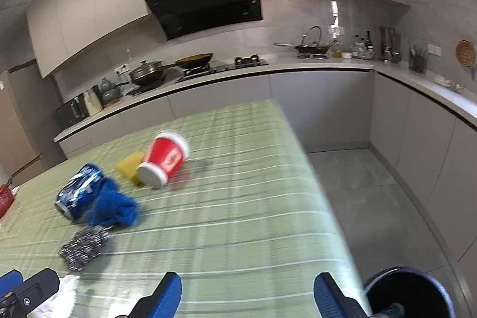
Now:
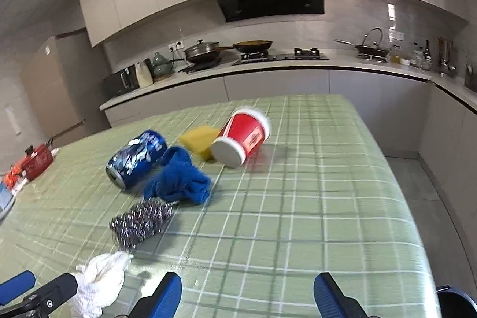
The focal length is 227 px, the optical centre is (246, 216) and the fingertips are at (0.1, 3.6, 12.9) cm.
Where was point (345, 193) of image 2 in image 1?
[256, 196]
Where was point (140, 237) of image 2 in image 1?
[83, 261]
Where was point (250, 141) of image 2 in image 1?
[168, 162]
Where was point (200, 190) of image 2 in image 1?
[128, 213]
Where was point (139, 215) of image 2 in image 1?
[80, 242]
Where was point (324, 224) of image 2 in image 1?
[232, 228]
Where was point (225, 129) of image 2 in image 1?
[146, 155]
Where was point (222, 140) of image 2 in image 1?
[143, 166]
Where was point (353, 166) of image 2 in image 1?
[265, 168]
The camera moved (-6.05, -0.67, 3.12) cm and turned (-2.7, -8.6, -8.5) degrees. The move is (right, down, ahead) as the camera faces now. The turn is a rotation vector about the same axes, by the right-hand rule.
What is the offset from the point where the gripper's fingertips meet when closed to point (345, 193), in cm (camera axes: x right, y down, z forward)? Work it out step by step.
In image 1: (256, 196)
Lens distortion: too large to triangulate
Estimated depth ≈ 25.2 cm
Right of the camera ≈ 11.9 cm
Down from the camera ≈ -2.7 cm
Offset = (right, down, depth) - fingertips = (11.9, -2.7, 25.2) - (0.1, 3.6, 12.9) = (11.8, -6.3, 12.3) cm
If I closed now, would that point be between the fingertips? no
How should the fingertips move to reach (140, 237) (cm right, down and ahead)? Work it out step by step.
In image 1: (83, 261)
Lens distortion: too large to triangulate
Estimated depth ≈ 23.7 cm
Right of the camera ≈ -12.1 cm
Down from the camera ≈ 2.5 cm
Offset = (right, down, depth) - fingertips = (-12.1, 2.5, 23.7) - (0.1, 3.6, 12.9) = (-12.2, -1.1, 10.8) cm
If I closed now, would that point be between the fingertips? no
